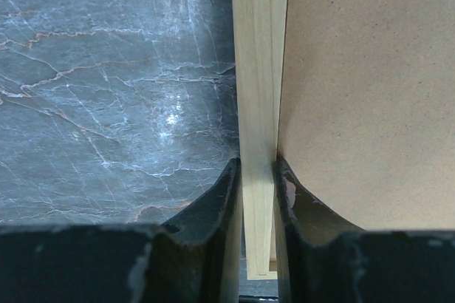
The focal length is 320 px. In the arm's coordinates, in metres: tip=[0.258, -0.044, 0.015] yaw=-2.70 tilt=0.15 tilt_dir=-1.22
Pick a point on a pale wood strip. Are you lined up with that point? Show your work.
Pale wood strip: at (261, 59)
Going straight down, the gripper lands at: (258, 166)
Gap right in the picture ≈ 0.001 m
Gap up in the picture ≈ 0.057 m
Picture right, in the arm's axes = (cos(yaw), sin(yaw)) = (cos(-2.70), sin(-2.70)) = (-0.904, -0.427)
Picture up, in the arm's axes = (-sin(yaw), cos(yaw)) = (0.427, -0.904)
Move = gap right × picture right + gap up × picture up = 0.001 × (-0.904, -0.427) + 0.057 × (0.427, -0.904) = (0.023, -0.052) m
New position = tip + move = (0.258, -0.044) + (0.023, -0.052) = (0.281, -0.096) m
Distance to move = √(0.023² + (-0.052)²) = 0.057 m
Lined up (within 0.02 m)? 0.057 ≥ 0.02, so no
